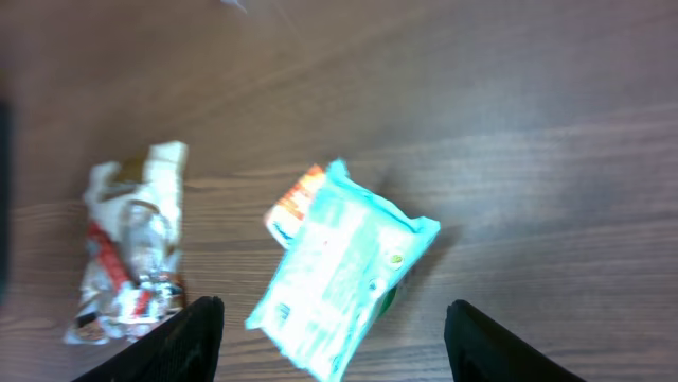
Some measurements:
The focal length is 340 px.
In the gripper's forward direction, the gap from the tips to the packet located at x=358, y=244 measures 98 mm.
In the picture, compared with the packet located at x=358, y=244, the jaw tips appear lower.
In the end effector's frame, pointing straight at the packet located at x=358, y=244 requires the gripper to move down.
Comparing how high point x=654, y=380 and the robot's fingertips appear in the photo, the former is lower.
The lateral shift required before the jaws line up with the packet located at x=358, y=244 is 13 mm right.
